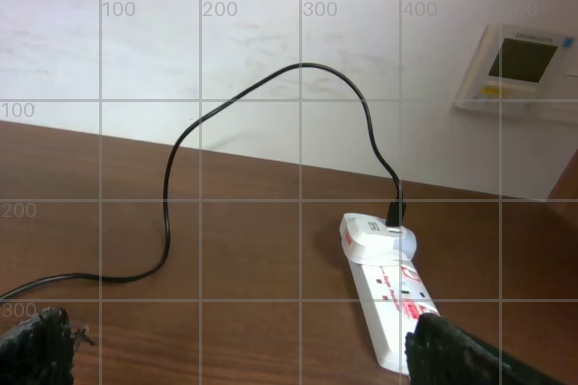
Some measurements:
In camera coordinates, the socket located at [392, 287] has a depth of 34 cm.
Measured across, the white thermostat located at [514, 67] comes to 14 cm.
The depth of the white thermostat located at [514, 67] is 53 cm.
